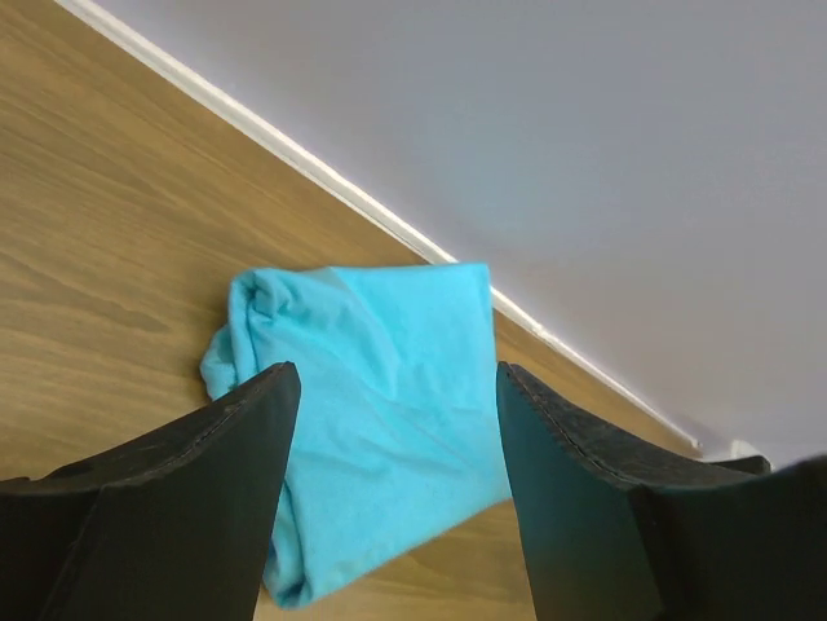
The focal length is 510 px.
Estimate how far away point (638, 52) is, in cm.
27.8
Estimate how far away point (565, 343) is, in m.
0.62
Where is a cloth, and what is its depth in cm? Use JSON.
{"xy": [397, 449], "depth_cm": 34.5}
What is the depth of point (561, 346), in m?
0.61
